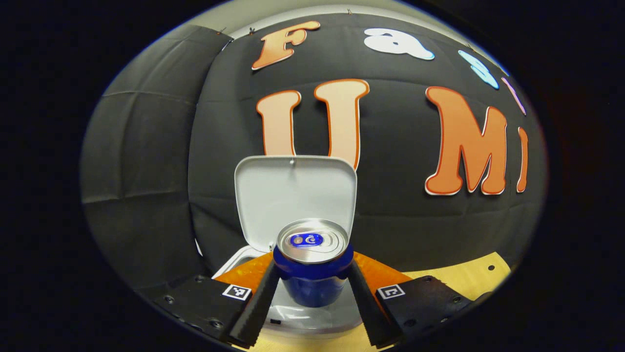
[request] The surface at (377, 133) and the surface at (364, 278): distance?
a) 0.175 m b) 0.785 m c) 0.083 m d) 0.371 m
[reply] d) 0.371 m
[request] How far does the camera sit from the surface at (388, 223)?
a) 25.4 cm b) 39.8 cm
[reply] b) 39.8 cm
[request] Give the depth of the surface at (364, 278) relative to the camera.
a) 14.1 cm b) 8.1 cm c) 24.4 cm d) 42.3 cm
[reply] b) 8.1 cm
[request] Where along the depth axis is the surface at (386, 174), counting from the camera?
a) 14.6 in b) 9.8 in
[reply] a) 14.6 in
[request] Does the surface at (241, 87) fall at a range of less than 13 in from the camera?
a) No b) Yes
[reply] a) No
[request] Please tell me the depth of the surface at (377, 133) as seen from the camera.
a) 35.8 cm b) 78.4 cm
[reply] a) 35.8 cm
